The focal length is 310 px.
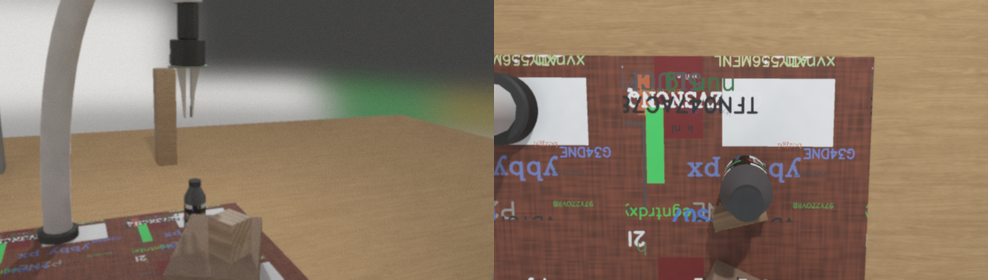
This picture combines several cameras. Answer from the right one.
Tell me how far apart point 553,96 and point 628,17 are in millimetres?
805

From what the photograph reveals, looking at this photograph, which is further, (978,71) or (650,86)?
(978,71)

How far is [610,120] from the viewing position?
0.396 metres

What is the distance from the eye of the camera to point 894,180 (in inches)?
44.76

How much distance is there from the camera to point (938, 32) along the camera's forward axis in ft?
3.571

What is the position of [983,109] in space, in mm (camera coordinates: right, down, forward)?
(863, -109, 1112)

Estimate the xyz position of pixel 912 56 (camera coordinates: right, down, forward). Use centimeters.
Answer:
(60.2, -29.3, 109.6)

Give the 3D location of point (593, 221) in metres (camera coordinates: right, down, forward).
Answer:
(-0.193, 0.106, 0.408)

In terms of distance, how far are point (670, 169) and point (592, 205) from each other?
113 millimetres

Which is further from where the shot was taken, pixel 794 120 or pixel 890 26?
pixel 890 26

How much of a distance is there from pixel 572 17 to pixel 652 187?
96.7cm

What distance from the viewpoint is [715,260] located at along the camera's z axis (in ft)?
1.352

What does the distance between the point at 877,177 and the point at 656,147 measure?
96.2cm

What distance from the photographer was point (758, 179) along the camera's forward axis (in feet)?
0.970

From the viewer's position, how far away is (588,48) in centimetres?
110.0

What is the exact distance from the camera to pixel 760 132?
396mm

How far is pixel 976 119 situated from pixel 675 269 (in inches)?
46.85

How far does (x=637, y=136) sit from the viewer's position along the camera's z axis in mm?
398

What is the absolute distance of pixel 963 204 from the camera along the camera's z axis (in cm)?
114.3

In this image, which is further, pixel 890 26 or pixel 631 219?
pixel 890 26

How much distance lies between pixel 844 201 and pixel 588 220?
0.333m
